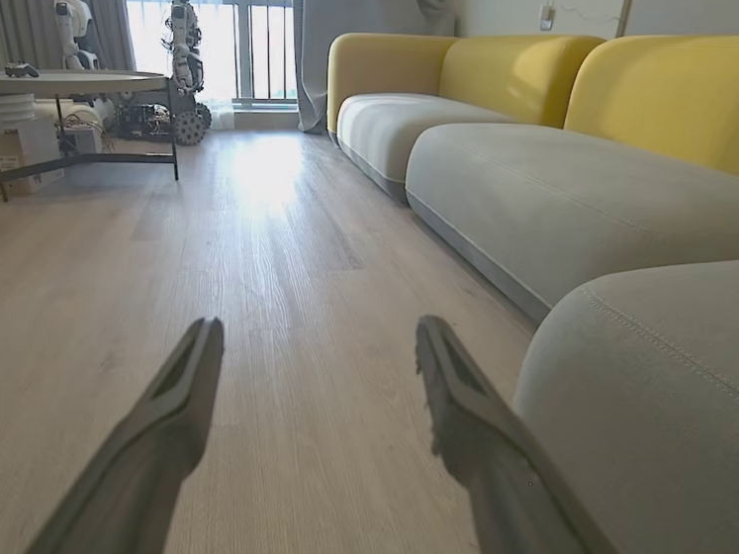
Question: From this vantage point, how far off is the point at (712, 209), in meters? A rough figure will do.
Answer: It's 0.90 meters away.

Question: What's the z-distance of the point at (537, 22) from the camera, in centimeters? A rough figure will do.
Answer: The camera is 250 centimeters from the point at (537, 22).

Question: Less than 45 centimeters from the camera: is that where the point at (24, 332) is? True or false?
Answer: false

